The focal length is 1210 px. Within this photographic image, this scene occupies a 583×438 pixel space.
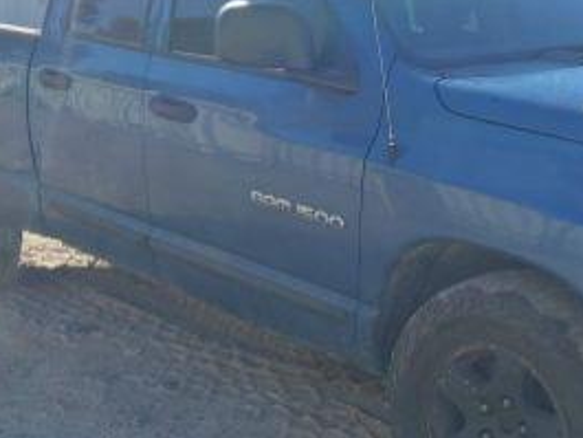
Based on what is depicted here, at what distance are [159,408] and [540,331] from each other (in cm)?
205

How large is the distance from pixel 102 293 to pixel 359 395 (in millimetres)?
2037

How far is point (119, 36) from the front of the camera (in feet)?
16.4

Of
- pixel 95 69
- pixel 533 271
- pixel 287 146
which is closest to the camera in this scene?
pixel 533 271

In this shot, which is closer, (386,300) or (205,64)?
(386,300)

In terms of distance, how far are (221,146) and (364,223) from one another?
77 cm

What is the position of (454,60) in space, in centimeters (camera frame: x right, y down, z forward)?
(52, -51, 384)

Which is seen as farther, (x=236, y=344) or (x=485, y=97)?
(x=236, y=344)

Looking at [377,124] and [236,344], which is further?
[236,344]

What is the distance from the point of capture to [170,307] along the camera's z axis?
613 cm

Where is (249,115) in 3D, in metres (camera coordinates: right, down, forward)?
(-0.14, -0.35, 4.17)

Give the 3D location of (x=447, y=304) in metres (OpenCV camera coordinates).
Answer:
(0.45, 0.25, 3.47)

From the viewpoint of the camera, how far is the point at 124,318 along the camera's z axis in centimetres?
599

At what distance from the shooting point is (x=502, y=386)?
3.37 metres

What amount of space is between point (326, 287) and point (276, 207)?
331 millimetres

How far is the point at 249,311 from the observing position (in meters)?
4.38

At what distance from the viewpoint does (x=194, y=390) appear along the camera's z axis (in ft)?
16.3

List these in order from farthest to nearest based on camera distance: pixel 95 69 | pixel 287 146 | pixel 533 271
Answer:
pixel 95 69 → pixel 287 146 → pixel 533 271

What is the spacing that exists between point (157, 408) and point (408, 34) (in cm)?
186

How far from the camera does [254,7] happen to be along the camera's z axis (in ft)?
12.8

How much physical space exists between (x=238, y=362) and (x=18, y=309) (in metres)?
1.44

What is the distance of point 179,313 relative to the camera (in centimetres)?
601

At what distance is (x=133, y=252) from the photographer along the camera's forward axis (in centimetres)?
496
